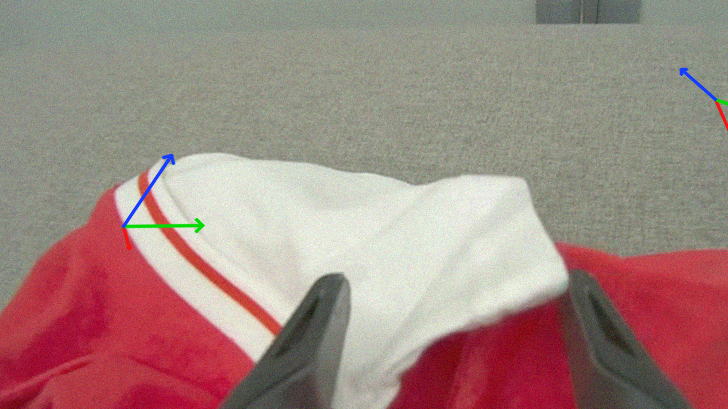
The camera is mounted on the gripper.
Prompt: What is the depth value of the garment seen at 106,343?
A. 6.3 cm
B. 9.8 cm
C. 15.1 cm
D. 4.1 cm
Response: C.

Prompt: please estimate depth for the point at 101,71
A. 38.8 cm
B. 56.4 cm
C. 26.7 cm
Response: A.

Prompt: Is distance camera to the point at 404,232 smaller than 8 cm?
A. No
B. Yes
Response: A.

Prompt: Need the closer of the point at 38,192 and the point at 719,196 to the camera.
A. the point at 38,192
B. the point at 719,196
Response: B.

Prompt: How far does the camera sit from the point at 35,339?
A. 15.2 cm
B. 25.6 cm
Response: A.

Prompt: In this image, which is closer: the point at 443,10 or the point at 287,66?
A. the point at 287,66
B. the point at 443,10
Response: A.

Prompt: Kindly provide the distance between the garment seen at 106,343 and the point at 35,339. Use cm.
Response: 1.9 cm

